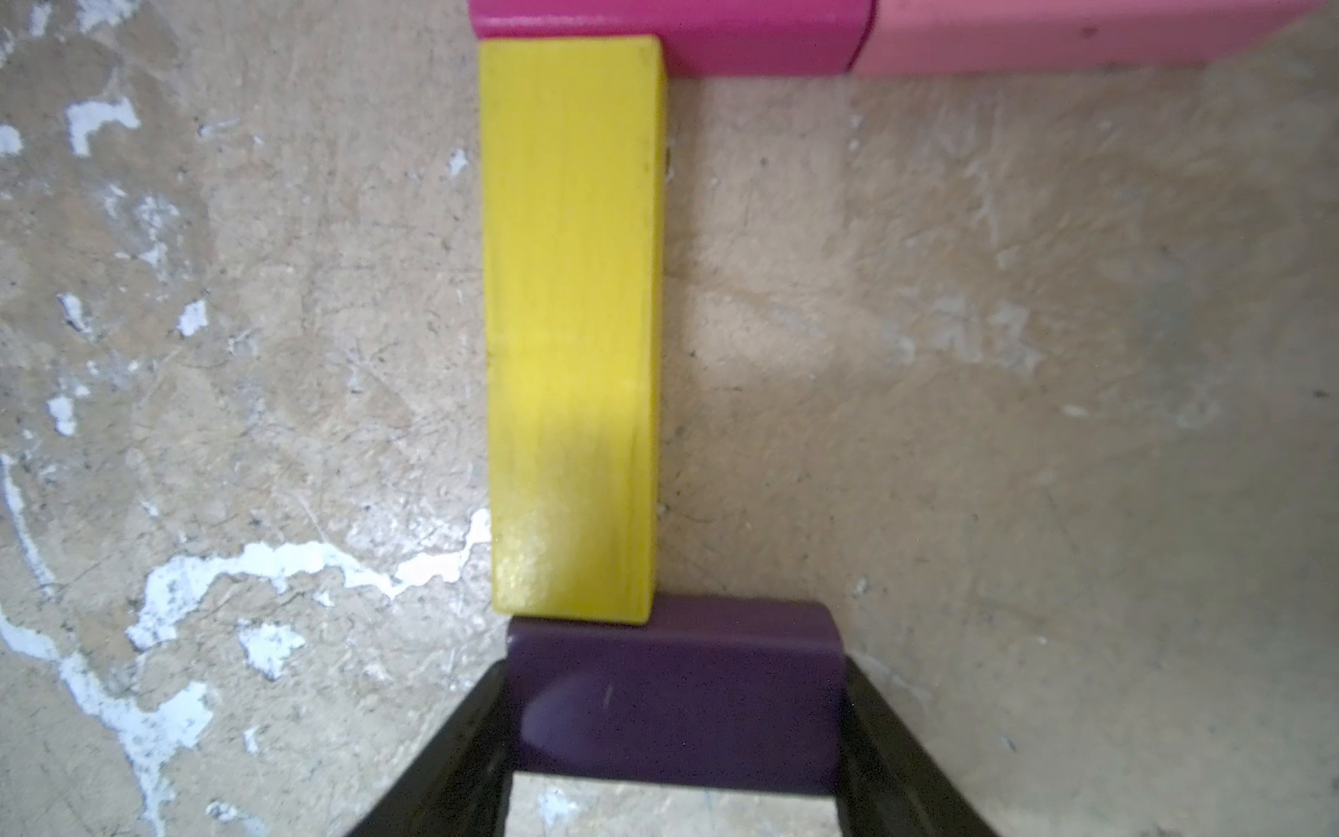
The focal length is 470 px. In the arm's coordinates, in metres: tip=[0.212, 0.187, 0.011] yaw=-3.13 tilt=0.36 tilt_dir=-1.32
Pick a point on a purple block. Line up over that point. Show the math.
Purple block: at (699, 699)
Spot straight below the gripper: (668, 685)
Error right in the image ≈ 0.006 m
Error up in the image ≈ 0.007 m, after correcting for the viewing angle (in raw pixels, the point is below the landing spot)
Image right, in the arm's axes = (cos(yaw), sin(yaw)) = (cos(-3.13), sin(-3.13)) = (-1.000, -0.012)
Image up, in the arm's axes = (-sin(yaw), cos(yaw)) = (0.012, -1.000)
Move = error right * image right + error up * image up = 0.006 * (-1.000, -0.012) + 0.007 * (0.012, -1.000) = (-0.006, -0.007) m
Target = tip + move = (0.212, 0.187) + (-0.006, -0.007) = (0.206, 0.180) m
Length of the move = sqrt((-0.006)^2 + (-0.007)^2) = 0.009 m
Lined up to begin with (within 0.02 m)? 0.009 < 0.02, so yes
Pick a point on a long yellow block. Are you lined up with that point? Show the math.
Long yellow block: at (569, 94)
Spot straight below the gripper: (668, 685)
Error right in the image ≈ -0.015 m
Error up in the image ≈ 0.099 m
Image right, in the arm's axes = (cos(yaw), sin(yaw)) = (cos(-3.13), sin(-3.13)) = (-1.000, -0.012)
Image up, in the arm's axes = (-sin(yaw), cos(yaw)) = (0.012, -1.000)
Move = error right * image right + error up * image up = -0.015 * (-1.000, -0.012) + 0.099 * (0.012, -1.000) = (0.016, -0.099) m
Target = tip + move = (0.212, 0.187) + (0.016, -0.099) = (0.228, 0.088) m
Length of the move = sqrt(0.016^2 + (-0.099)^2) = 0.100 m
Lined up (within 0.02 m)? 0.100 >= 0.02, so no
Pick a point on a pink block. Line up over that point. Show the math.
Pink block: at (718, 36)
Spot straight below the gripper: (668, 685)
Error right in the image ≈ 0.007 m
Error up in the image ≈ 0.107 m
Image right, in the arm's axes = (cos(yaw), sin(yaw)) = (cos(-3.13), sin(-3.13)) = (-1.000, -0.012)
Image up, in the arm's axes = (-sin(yaw), cos(yaw)) = (0.012, -1.000)
Move = error right * image right + error up * image up = 0.007 * (-1.000, -0.012) + 0.107 * (0.012, -1.000) = (-0.006, -0.107) m
Target = tip + move = (0.212, 0.187) + (-0.006, -0.107) = (0.206, 0.080) m
Length of the move = sqrt((-0.006)^2 + (-0.107)^2) = 0.107 m
Lined up to begin with (within 0.02 m)? 0.107 >= 0.02, so no
